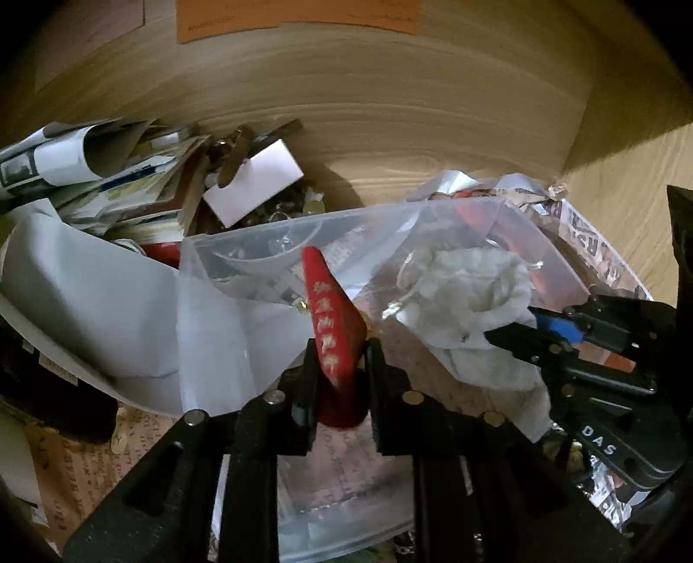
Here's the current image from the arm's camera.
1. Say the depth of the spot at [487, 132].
255 millimetres
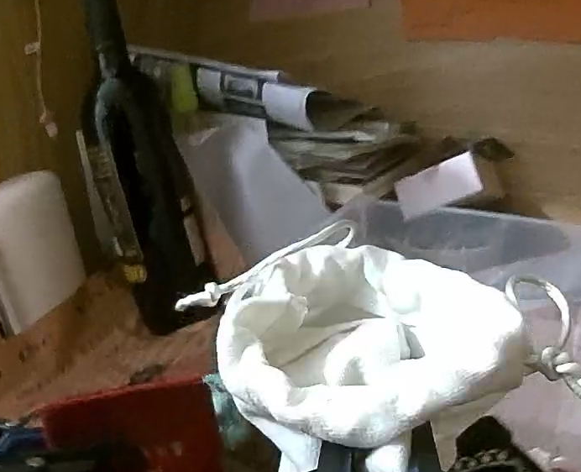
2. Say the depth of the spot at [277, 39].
533 millimetres
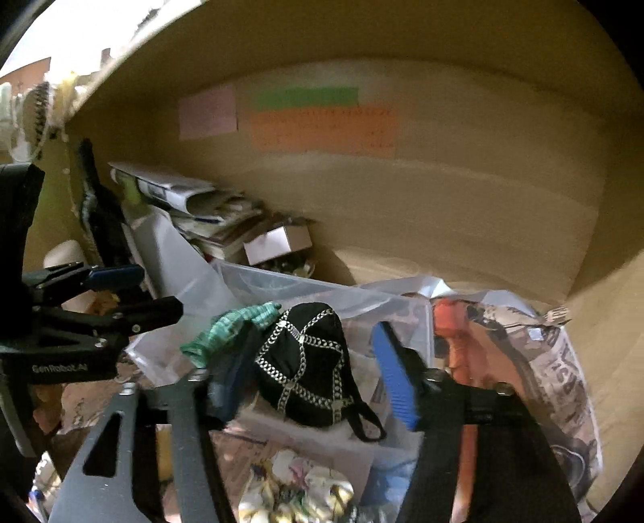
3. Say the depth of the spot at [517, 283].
273 millimetres
